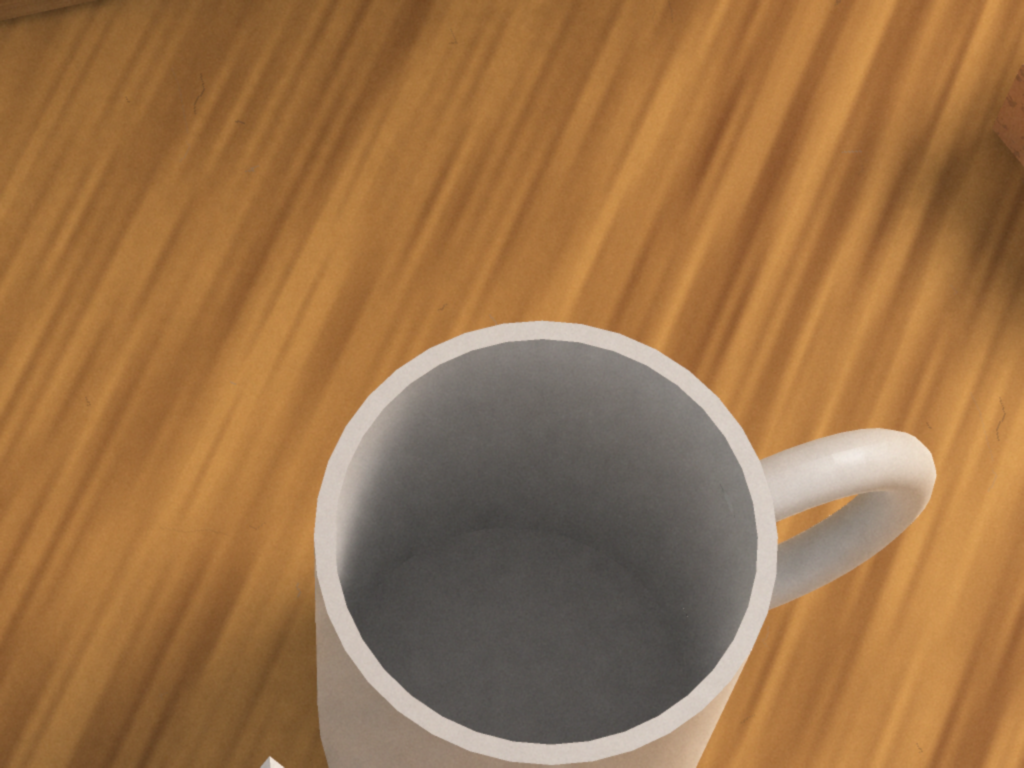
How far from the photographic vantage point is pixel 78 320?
0.569 meters

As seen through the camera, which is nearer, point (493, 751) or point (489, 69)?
point (493, 751)

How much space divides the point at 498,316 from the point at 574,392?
0.088 m

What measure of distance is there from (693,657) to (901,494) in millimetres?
62

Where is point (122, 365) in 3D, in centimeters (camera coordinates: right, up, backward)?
(-7.2, 0.3, -56.7)

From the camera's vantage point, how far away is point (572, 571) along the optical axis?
55.3cm

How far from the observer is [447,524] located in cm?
54.6

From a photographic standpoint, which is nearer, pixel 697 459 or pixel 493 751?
pixel 493 751

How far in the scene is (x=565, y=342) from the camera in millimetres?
468

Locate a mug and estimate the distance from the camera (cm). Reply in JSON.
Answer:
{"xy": [567, 553], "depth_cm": 55.4}

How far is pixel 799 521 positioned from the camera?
1.848 ft

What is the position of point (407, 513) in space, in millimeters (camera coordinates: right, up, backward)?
(-18, -22, -526)

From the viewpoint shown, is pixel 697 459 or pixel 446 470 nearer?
pixel 697 459

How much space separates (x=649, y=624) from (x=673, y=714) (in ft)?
0.337

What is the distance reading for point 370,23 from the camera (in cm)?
59.4

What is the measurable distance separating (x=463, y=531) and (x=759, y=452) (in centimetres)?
5.8

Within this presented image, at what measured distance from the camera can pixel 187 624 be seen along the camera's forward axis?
55.0 cm

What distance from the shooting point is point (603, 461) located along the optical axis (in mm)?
513
